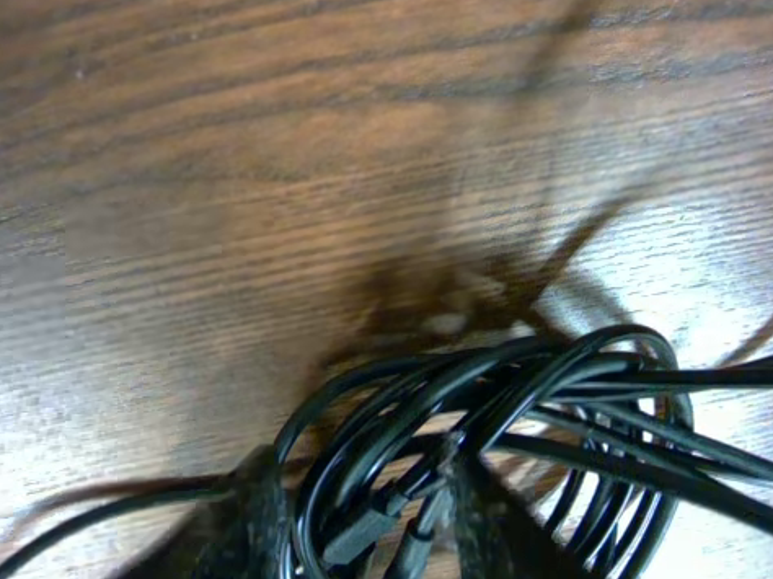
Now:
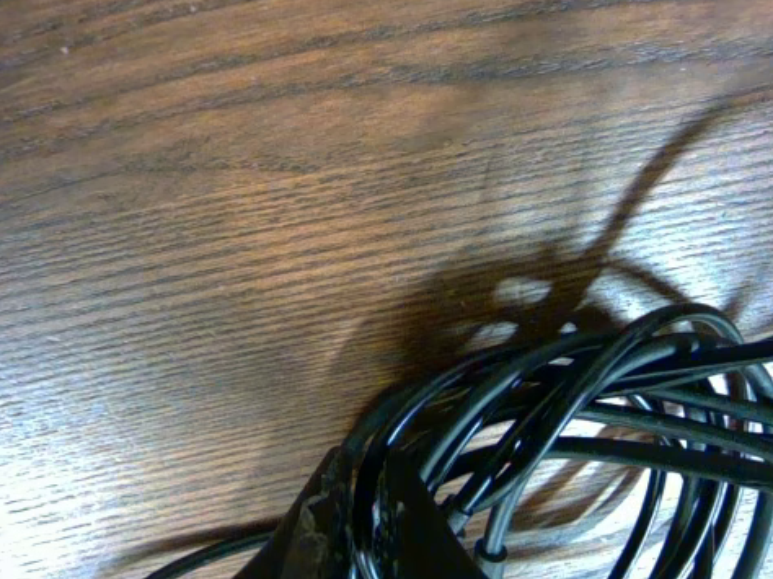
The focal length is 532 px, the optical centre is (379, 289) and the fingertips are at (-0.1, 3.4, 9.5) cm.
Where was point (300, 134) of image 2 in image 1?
[292, 147]
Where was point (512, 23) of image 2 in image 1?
[482, 47]
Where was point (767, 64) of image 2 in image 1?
[717, 81]
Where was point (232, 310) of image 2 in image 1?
[231, 307]
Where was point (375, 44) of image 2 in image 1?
[359, 66]
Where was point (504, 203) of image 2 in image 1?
[479, 208]
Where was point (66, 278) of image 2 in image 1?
[79, 278]
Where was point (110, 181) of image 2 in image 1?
[119, 191]
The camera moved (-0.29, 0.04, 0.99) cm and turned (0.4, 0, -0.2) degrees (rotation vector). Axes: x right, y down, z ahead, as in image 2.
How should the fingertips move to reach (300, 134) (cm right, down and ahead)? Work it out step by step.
In image 1: (292, 147)
Lens distortion: small
Corrected for the turn = (292, 147) rotated by (-0.4, 0, 0.2) degrees = (293, 151)
Shift in y = 151 - 134 = 17 px
Pixels from centre = 151 - 289 = -138 px
Depth = (focal length * move down - pixels from centre * move ahead) / shift = (532 * 0.04 - (-138) * 0.99) / 17 = (21.28 - (-136.62)) / 17 = 157.9 / 17 = 9.3 cm
Right of the camera = (x - centre x) * depth / focal length = (300 - 379) * 9.3 / 532 = -1.4 cm
Down from the camera = (y - centre y) * depth / focal length = (134 - 289) * 9.3 / 532 = -2.7 cm
From the fingertips = (right, down, depth) - fingertips = (-1.4, -2.7, 9.3) - (-0.1, 3.4, 9.5) = (-1.3, -6.1, -0.2) cm
Between the fingers? no
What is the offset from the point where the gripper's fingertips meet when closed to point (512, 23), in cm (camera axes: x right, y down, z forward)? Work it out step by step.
In image 1: (482, 47)
Lens distortion: small
Corrected for the turn = (482, 47) rotated by (-0.4, 0, 0.2) degrees = (483, 52)
Shift in x = 483 - 512 = -29 px
Pixels from centre = 483 - 379 = 104 px
Depth = (focal length * move right - pixels from centre * move ahead) / shift = (532 * (-0.29) - 104 * 0.99) / (-29) = (-154.28 - 102.96) / (-29) = -257.24 / (-29) = 8.9 cm
Right of the camera = (x - centre x) * depth / focal length = (512 - 379) * 8.9 / 532 = 2.2 cm
Down from the camera = (y - centre y) * depth / focal length = (23 - 289) * 8.9 / 532 = -4.5 cm
From the fingertips = (right, down, depth) - fingertips = (2.2, -4.5, 8.9) - (-0.1, 3.4, 9.5) = (2.3, -7.9, -0.6) cm
Between the fingers? no
